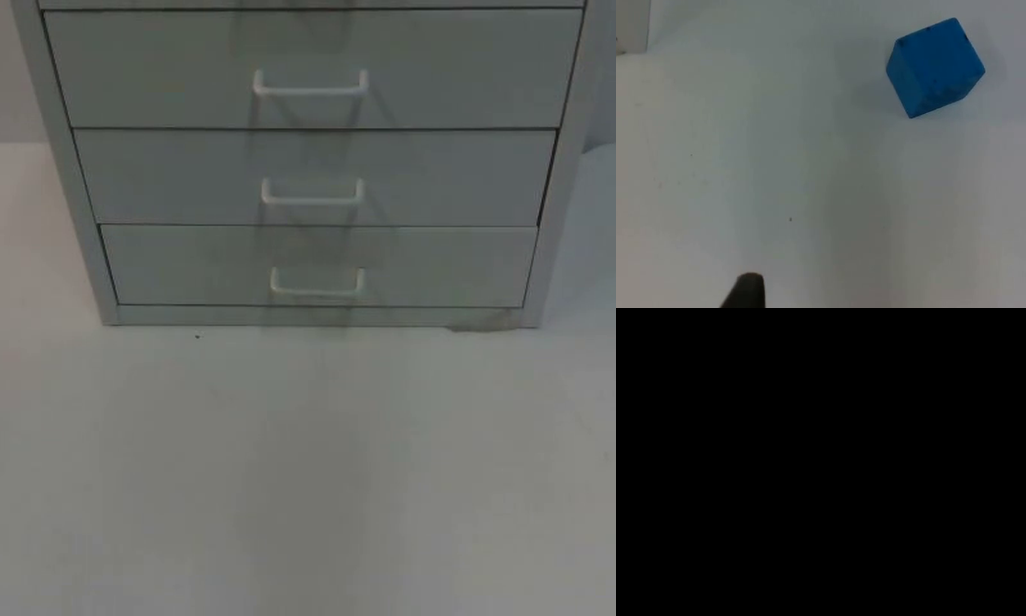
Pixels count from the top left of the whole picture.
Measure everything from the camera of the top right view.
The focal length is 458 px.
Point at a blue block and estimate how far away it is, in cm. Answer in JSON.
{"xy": [935, 66], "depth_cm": 34.0}
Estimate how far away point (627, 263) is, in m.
0.369
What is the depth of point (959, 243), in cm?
35.7
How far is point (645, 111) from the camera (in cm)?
40.2
